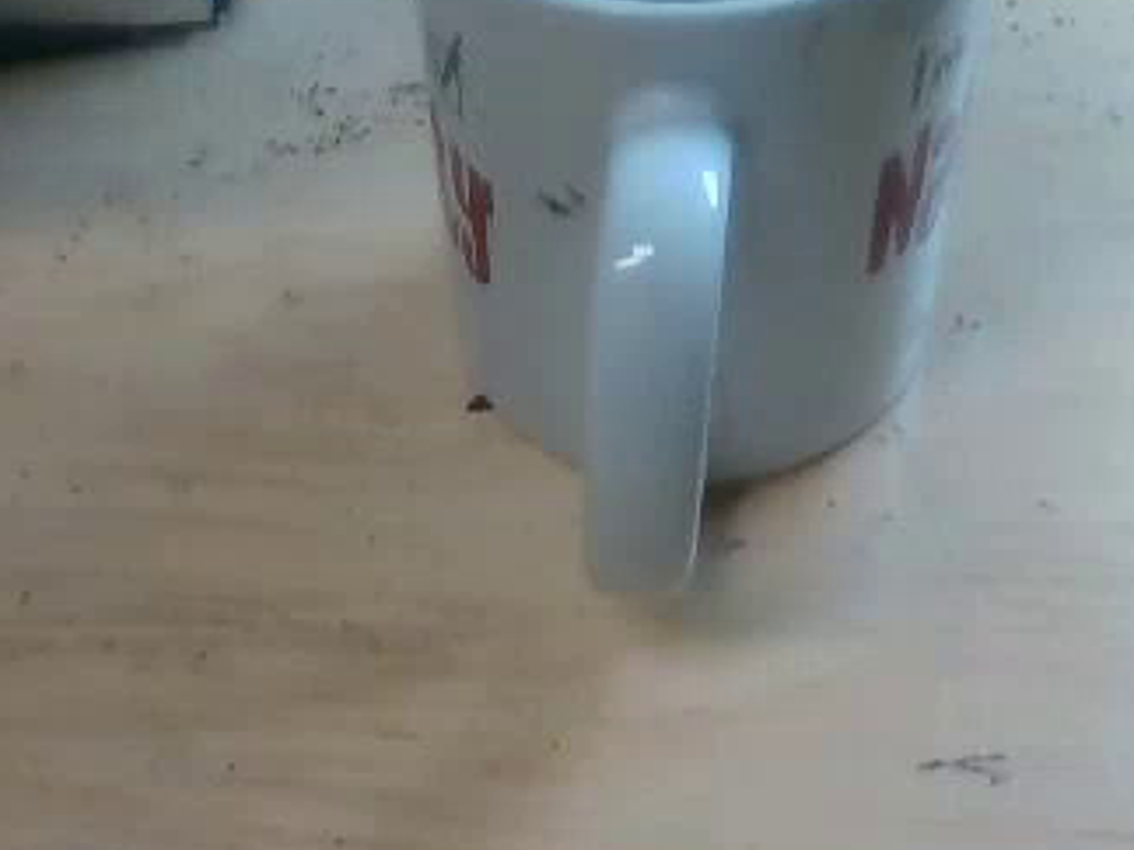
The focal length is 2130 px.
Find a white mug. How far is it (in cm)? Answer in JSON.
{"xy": [705, 96], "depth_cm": 27.9}
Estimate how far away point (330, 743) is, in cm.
32.8
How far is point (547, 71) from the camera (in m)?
0.286
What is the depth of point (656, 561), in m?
0.298
